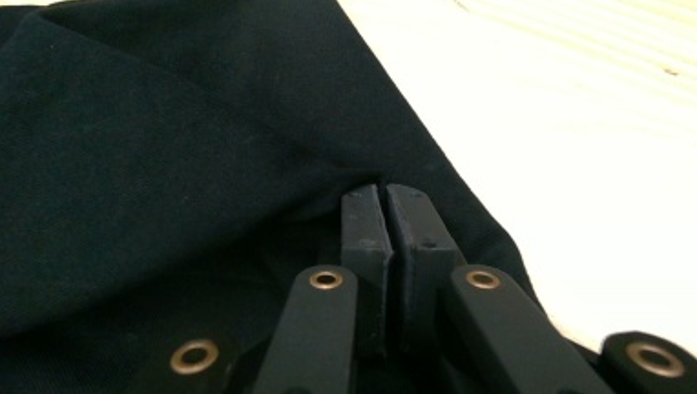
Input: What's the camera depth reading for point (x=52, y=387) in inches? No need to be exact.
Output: 3 in.
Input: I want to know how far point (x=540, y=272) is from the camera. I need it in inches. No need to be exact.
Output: 5 in.
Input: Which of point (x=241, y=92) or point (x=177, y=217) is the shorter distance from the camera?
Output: Point (x=177, y=217).
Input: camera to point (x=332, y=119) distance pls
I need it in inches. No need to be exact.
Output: 5 in.
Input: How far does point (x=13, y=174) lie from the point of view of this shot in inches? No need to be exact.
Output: 4 in.
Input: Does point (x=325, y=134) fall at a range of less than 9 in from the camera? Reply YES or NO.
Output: YES.
